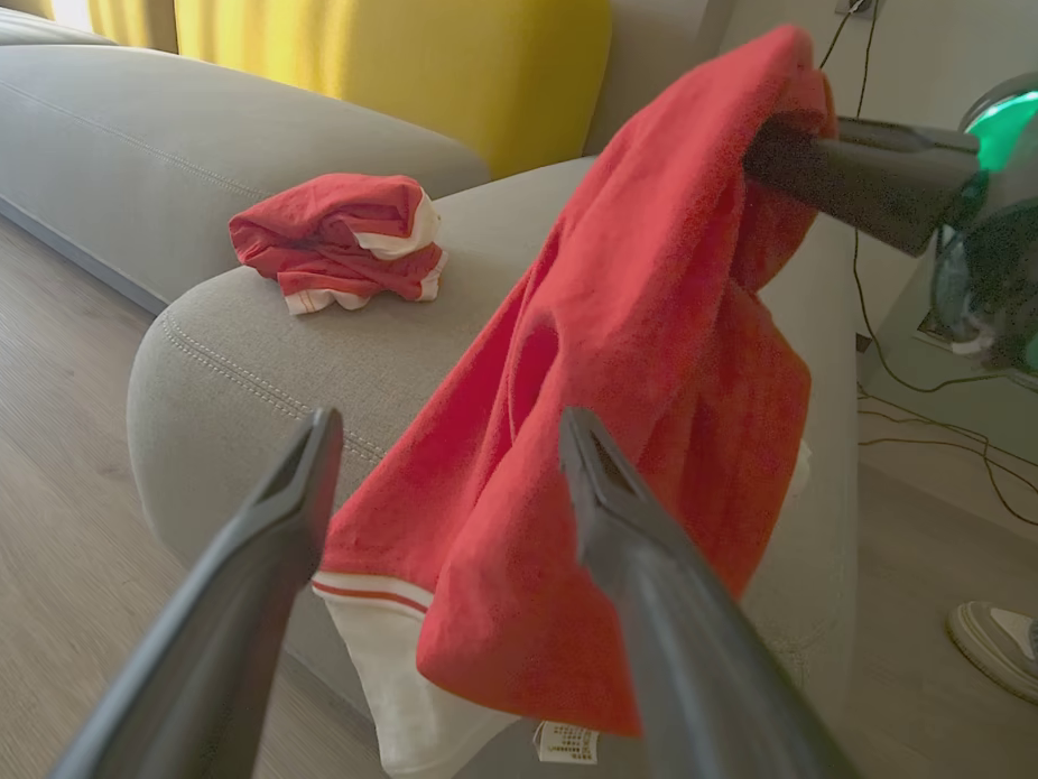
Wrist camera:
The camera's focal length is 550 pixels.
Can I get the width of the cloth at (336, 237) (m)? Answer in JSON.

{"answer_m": 0.100}

